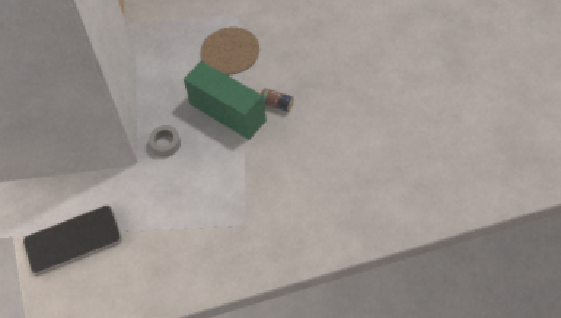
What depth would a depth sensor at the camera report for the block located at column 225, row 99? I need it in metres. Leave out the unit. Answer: 1.37
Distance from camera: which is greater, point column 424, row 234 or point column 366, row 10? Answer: point column 366, row 10
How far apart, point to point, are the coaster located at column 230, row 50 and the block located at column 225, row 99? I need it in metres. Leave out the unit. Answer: 0.17
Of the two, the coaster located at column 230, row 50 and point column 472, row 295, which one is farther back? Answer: point column 472, row 295
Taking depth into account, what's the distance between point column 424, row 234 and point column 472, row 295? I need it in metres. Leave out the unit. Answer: 0.73
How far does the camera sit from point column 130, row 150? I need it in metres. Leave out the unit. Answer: 1.37
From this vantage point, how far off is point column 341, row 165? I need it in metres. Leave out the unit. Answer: 1.38
